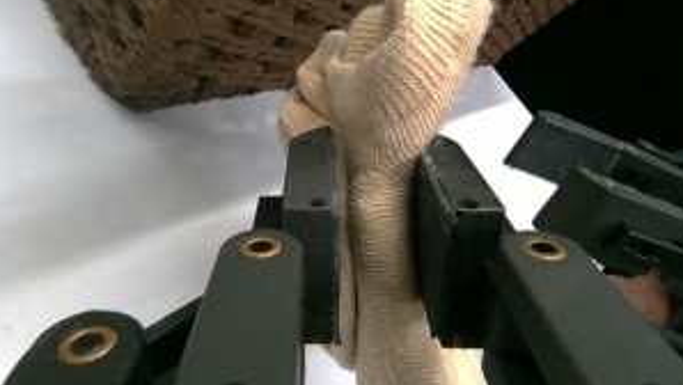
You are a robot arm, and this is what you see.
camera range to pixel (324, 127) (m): 0.109
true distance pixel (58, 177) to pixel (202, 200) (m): 0.041
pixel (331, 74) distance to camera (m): 0.106
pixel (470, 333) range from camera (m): 0.084
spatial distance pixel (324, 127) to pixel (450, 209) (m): 0.041
